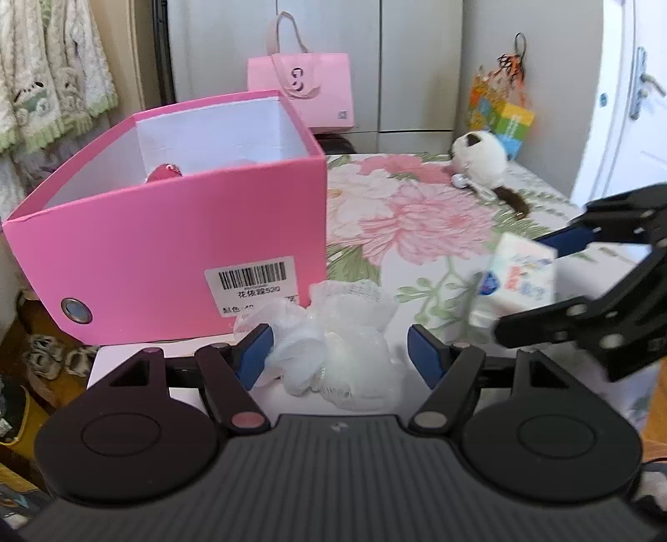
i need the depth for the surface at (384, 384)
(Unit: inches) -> I'd say 5.5 inches.
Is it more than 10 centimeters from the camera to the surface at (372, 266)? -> Yes
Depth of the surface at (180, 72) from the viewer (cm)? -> Around 77.2 centimeters.
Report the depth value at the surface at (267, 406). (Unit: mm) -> Roughly 152 millimeters.
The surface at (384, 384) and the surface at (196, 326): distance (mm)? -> Somewhere around 119 millimeters.
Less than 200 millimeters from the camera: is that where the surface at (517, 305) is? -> Yes
